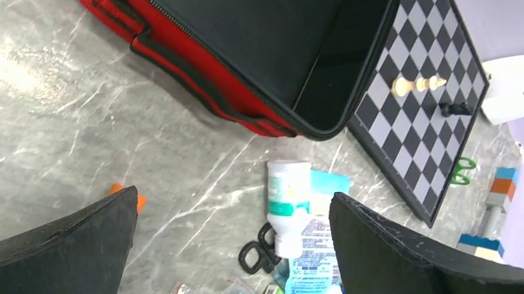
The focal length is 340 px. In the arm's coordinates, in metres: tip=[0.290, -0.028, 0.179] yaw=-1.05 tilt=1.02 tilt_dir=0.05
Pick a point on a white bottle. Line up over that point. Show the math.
White bottle: pixel (288, 216)
Where the gripper would land: (122, 173)
Gap right in the picture: about 0.151 m
Gap up in the picture: about -0.045 m
Picture right, in the arm's axes = (cos(yaw), sin(yaw)) = (cos(-1.05), sin(-1.05)) = (0.498, -0.867)
Picture up, in the arm's axes = (-sin(yaw), cos(yaw)) = (0.867, 0.498)
Move = gap right * picture right + gap up * picture up = 0.151 * (0.498, -0.867) + (-0.045) * (0.867, 0.498) = (0.036, -0.153) m
Goal = tip + move = (0.290, -0.028) + (0.036, -0.153) = (0.326, -0.181) m
Length of the move = sqrt(0.036^2 + (-0.153)^2) = 0.157 m
Lined up already (within 0.02 m)? 0.157 >= 0.02, so no
